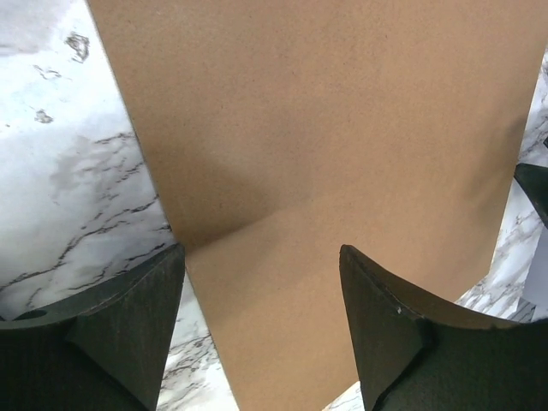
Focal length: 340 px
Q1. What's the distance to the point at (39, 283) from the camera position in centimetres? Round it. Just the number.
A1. 12

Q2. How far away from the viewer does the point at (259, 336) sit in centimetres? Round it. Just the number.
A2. 20

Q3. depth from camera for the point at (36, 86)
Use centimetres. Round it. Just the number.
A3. 10

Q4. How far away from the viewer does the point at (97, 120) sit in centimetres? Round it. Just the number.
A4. 12

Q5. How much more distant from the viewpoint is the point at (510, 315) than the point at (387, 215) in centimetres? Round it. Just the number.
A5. 28

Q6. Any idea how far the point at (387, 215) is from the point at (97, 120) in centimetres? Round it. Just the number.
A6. 18

